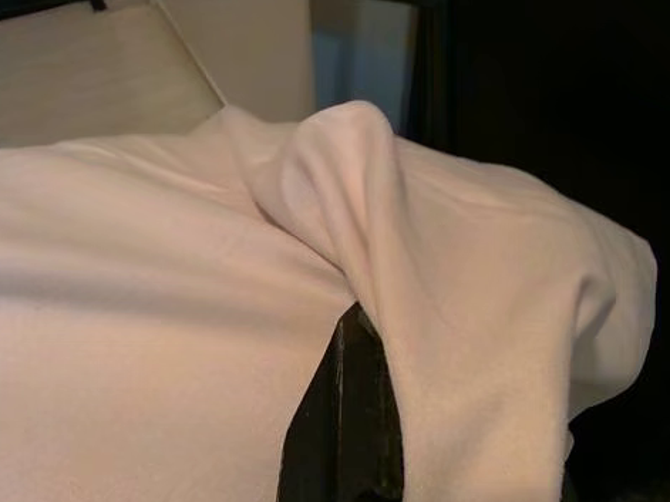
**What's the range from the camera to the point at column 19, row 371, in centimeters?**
10.9 cm.

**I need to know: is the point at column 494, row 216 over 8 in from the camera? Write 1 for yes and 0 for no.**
0

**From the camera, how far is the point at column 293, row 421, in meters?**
0.077 m.

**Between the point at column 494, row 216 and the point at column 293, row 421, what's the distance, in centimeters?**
6.7 cm.

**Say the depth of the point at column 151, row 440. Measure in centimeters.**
10.1 cm.

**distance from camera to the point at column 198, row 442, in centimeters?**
10.0 cm.

